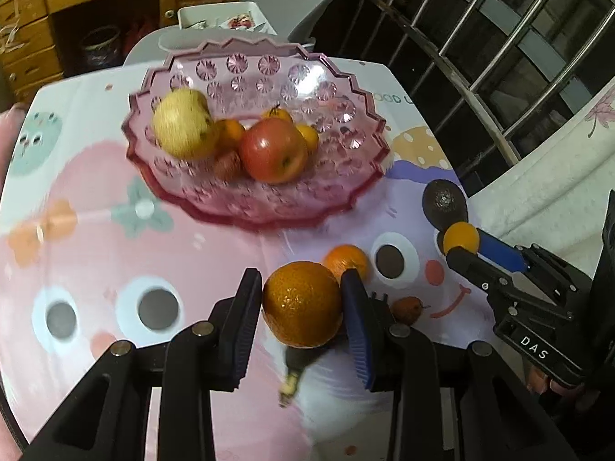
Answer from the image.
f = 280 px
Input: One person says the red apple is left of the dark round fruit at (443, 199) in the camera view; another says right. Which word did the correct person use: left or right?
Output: left
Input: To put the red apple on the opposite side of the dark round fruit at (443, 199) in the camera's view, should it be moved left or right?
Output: right
